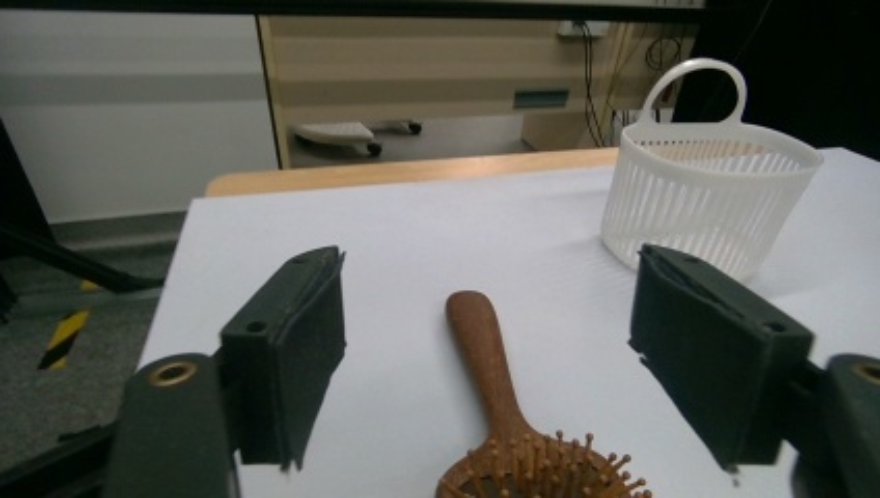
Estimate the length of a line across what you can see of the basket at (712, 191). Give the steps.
True span ≈ 12.8 cm
Edges: (621, 131), (781, 227)
Apparent span = sqrt((781 - 621)^2 + (227 - 131)^2) = 187 px
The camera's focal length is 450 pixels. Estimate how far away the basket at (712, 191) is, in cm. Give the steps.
Distance = focal length * true span / apparent span = 450 * 12.8 / 187 = 30.8 cm
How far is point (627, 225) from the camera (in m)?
0.333
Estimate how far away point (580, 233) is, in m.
0.386
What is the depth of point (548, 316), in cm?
29.7
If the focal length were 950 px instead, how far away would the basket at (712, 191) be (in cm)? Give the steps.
Distance = focal length * true span / apparent span = 950 * 12.8 / 187 = 65.0 cm
